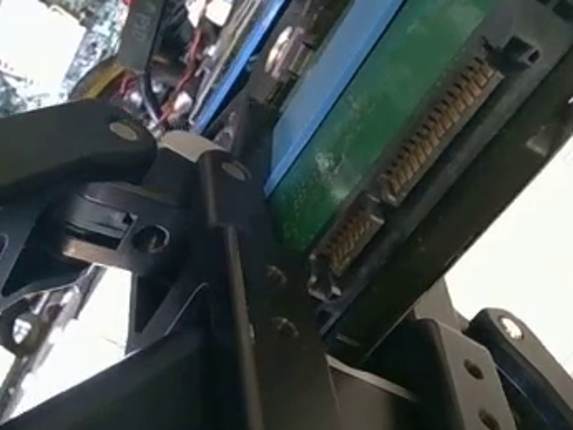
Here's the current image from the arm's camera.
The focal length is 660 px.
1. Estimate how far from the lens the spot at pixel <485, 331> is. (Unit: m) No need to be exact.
Around 0.12 m
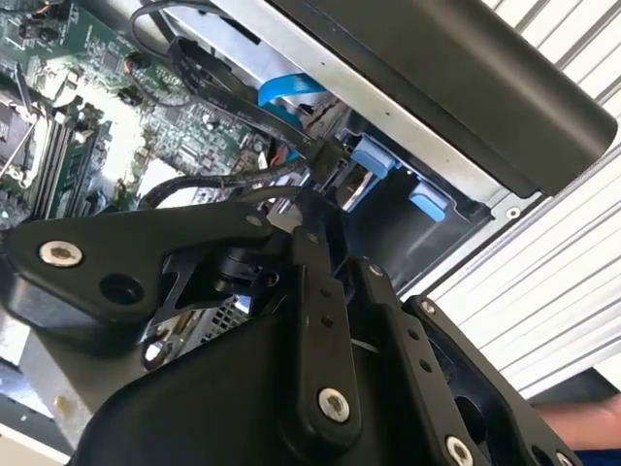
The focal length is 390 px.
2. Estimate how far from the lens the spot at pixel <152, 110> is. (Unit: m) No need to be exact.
Around 0.31 m
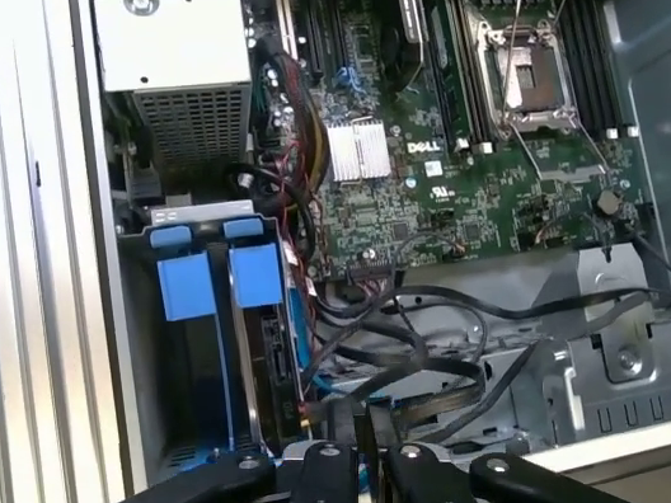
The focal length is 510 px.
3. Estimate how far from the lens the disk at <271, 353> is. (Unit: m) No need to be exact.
Around 0.22 m
